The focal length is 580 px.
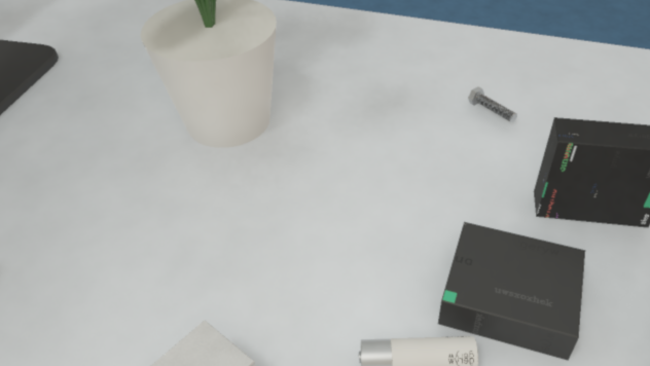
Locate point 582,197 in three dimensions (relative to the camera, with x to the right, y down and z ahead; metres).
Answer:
(0.192, 0.011, 0.422)

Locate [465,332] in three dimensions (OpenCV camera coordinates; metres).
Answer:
(0.092, 0.098, 0.375)

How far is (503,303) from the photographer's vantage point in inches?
14.05

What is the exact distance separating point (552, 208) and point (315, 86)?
26.6 centimetres

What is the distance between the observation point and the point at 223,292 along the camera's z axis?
0.409 m

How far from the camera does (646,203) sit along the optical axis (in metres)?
0.414

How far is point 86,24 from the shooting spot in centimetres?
70.1

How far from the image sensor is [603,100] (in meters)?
0.551

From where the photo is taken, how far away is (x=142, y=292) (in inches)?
16.27

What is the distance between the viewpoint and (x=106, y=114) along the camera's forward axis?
0.568m

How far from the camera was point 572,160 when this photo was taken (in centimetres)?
40.1

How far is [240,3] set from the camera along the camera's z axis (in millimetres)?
511

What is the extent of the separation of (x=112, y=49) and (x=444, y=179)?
0.402m

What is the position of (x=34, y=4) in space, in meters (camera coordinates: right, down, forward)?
(-0.356, -0.220, 0.742)
